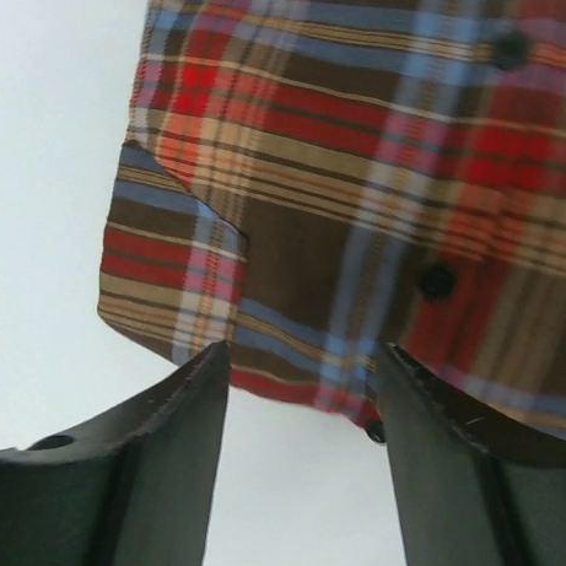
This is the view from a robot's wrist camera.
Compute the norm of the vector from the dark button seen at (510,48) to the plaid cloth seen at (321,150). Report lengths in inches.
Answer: 2.8 inches
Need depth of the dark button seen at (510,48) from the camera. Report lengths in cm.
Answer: 16.2 centimetres
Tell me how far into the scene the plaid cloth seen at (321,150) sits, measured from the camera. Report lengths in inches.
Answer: 6.8 inches
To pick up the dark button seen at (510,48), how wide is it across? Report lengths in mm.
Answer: 12 millimetres
